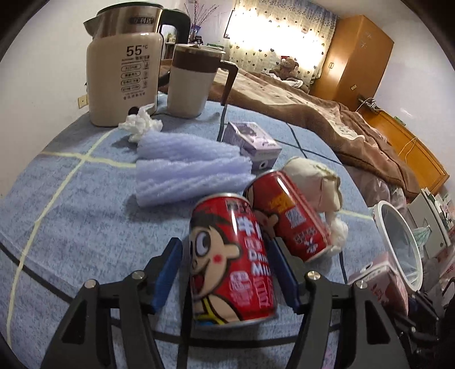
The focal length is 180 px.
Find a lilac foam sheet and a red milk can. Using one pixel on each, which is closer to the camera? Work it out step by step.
Lilac foam sheet: pixel (188, 170), depth ~ 14.7 cm
Red milk can: pixel (230, 261), depth ~ 8.8 cm
Depths: 8.8 < 14.7
Closer to the camera: red milk can
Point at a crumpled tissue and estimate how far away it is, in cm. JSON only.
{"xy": [141, 125], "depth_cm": 18.9}
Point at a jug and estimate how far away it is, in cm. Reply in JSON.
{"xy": [190, 85], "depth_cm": 24.8}
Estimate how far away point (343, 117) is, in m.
1.302
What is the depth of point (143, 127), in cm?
18.9
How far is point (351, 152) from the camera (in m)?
0.534
